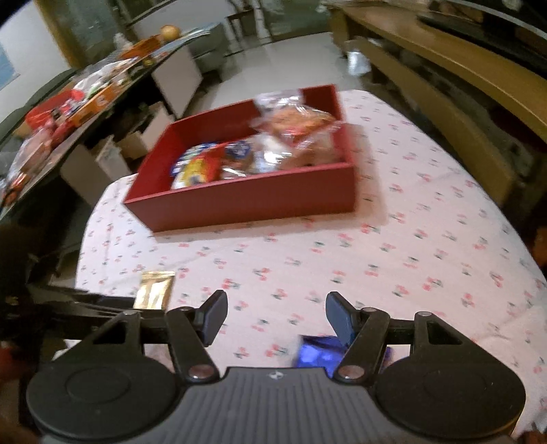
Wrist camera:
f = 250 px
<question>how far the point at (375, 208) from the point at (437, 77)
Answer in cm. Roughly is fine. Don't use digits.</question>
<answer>thirty-three centimetres</answer>
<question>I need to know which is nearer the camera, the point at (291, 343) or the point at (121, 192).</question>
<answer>the point at (291, 343)</answer>
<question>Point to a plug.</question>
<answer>no plug in view</answer>
